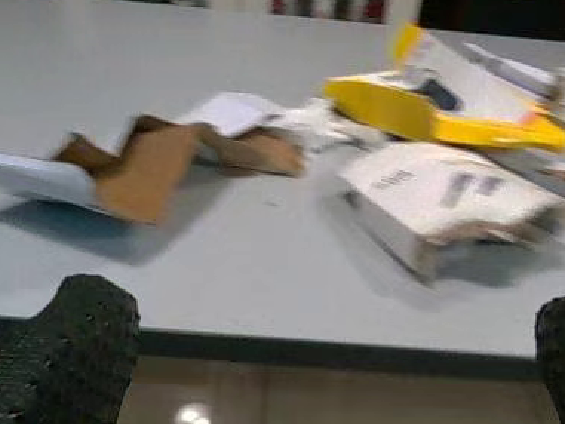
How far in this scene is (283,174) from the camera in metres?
0.400

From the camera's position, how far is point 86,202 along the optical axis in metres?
0.265

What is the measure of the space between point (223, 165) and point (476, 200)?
6.67 inches

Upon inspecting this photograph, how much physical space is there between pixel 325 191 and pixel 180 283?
5.20 inches

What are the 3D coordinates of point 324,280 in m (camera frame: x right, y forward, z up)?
(0.021, 0.296, -0.034)

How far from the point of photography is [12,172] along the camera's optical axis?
0.274 m

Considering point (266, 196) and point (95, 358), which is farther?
point (266, 196)

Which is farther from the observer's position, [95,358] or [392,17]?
[392,17]

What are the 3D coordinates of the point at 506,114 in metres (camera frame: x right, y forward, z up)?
(0.161, 0.432, 0.069)

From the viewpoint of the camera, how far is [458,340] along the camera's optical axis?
263 mm

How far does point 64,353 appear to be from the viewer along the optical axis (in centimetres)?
7.3

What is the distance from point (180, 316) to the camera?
0.263 meters

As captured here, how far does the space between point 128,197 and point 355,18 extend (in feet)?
3.509

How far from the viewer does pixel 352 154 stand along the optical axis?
437 millimetres

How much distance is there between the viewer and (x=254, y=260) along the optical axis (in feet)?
1.008

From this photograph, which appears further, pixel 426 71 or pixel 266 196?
pixel 426 71

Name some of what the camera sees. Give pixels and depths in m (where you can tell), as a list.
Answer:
- yellow packet (445,111)
- crumpled white wrapper (445,199): 0.308 m
- torn cardboard box (120,163): 0.343 m

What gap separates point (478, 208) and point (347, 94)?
21.7 centimetres
